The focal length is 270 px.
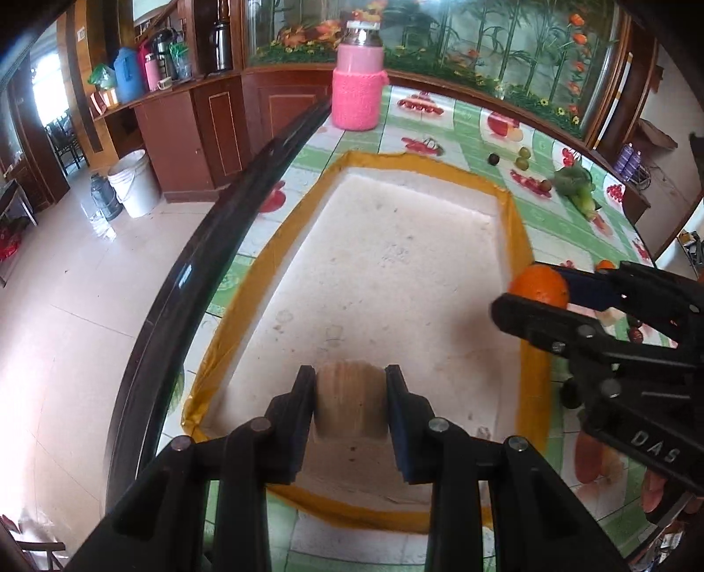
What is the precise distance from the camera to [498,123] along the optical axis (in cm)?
41.1

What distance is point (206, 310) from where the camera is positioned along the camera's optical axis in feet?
0.600

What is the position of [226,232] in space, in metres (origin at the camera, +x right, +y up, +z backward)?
(-0.108, 0.063, -0.218)

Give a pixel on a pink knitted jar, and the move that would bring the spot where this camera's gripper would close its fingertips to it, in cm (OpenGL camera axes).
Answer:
[357, 84], offset (1.3, 34.3, -15.8)

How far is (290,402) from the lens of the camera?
88 mm

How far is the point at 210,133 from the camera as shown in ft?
3.345

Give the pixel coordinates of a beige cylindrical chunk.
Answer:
[351, 398]

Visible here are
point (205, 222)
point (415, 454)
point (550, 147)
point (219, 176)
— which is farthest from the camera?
point (219, 176)

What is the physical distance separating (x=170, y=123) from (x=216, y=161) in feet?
1.157

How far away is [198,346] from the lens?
6.61 inches

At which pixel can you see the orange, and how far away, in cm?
(537, 284), 9.9 cm

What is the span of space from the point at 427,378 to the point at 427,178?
205 mm

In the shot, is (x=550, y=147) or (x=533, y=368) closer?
(x=533, y=368)

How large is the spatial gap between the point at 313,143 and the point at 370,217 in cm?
17.4

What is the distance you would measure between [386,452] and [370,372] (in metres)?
0.075

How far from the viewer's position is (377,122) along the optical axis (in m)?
0.364

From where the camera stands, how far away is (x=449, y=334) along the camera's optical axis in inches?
7.39

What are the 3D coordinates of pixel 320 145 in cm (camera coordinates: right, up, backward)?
(-3.8, 21.4, -32.3)

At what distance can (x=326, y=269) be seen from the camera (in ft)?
0.686

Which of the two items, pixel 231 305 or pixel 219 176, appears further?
pixel 219 176
